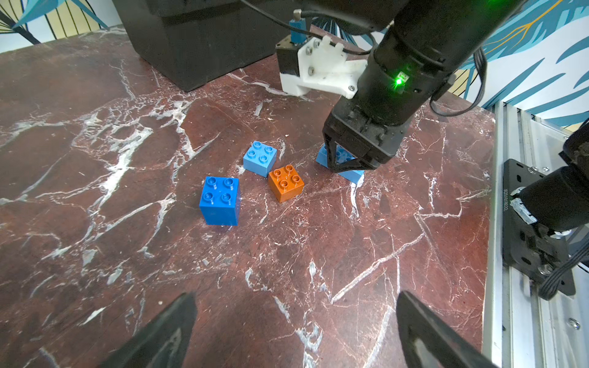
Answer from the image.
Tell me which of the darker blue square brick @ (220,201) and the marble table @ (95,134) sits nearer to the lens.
the darker blue square brick
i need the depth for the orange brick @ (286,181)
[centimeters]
23.8cm
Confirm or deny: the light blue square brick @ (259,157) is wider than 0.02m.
yes
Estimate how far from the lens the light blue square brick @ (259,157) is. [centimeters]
25.1cm
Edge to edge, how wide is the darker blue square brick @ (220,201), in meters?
0.033m
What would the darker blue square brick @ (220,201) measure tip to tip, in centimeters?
4.7cm
